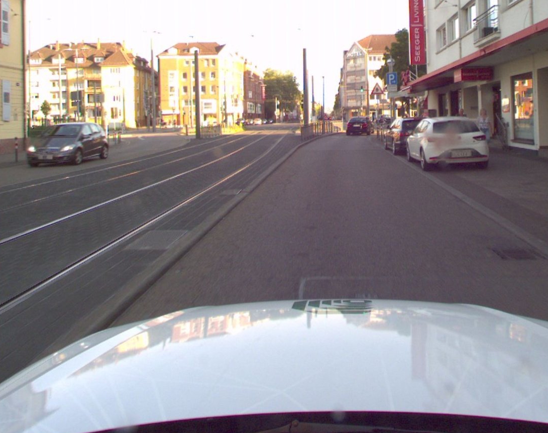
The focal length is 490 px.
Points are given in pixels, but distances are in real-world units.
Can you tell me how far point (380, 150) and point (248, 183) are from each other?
11.0 meters

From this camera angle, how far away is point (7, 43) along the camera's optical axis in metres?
25.1

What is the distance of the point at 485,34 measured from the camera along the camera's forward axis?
60.1 feet

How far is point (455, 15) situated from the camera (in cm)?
2401

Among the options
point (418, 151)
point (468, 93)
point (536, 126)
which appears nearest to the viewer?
point (418, 151)

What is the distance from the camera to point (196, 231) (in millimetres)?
6670

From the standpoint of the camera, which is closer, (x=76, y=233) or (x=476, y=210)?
(x=76, y=233)

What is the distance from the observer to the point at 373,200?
29.2 feet

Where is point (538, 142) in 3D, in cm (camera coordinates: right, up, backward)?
(861, 228, -1490)

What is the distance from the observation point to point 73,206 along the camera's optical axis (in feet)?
29.1

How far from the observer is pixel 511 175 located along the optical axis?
36.0 ft

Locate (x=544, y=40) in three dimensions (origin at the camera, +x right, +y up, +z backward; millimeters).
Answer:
(7464, 4650, -12075)

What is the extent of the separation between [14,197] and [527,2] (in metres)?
15.5

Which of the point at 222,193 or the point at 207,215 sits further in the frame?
the point at 222,193

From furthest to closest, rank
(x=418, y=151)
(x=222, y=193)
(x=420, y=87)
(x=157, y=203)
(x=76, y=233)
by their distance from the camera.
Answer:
(x=420, y=87) → (x=418, y=151) → (x=222, y=193) → (x=157, y=203) → (x=76, y=233)

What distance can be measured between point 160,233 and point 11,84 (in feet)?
77.6

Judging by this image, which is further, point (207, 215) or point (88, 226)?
point (207, 215)

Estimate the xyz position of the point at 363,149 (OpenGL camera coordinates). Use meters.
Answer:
(4.08, 2.90, -21.34)

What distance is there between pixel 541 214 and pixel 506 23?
41.6ft

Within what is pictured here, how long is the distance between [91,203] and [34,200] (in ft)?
5.80

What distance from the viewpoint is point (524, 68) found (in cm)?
1529

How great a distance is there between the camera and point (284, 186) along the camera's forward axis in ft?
36.1

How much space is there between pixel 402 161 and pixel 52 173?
11082mm
